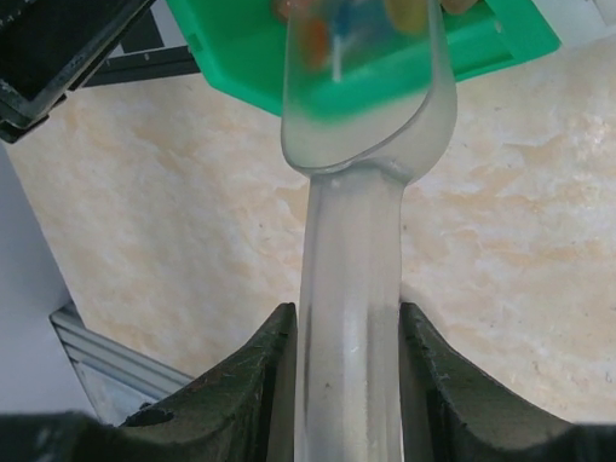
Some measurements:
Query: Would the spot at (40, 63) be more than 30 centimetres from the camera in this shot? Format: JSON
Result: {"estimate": false}
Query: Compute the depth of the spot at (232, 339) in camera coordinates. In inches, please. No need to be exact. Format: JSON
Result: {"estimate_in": 18}
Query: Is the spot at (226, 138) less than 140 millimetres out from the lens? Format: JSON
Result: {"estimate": false}
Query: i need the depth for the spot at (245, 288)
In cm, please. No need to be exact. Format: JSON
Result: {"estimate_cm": 42}
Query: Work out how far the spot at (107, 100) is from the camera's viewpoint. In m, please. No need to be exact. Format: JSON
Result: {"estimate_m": 0.39}
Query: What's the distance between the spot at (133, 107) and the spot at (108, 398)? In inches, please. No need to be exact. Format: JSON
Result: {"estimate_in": 18}
